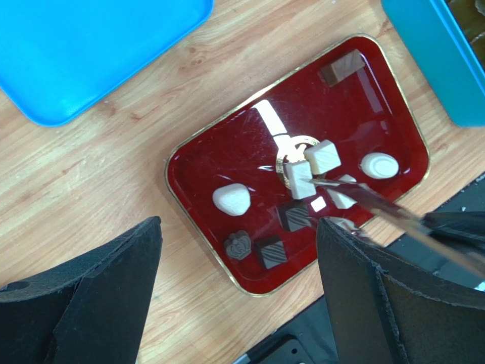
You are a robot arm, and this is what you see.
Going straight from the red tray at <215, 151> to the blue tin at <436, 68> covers 0.24 m.
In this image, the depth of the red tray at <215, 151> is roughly 0.30 m.
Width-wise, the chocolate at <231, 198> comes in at 0.03 m.
